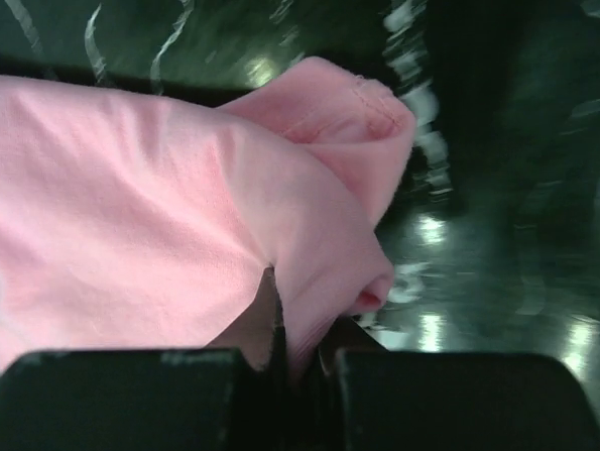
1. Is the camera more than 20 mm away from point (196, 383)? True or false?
true
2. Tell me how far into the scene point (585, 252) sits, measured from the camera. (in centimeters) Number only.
13.5
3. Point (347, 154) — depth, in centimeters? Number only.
12.6
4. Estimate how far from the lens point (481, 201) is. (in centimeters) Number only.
13.6
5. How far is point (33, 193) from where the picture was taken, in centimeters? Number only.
16.4
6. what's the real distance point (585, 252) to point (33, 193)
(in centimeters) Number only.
21.4
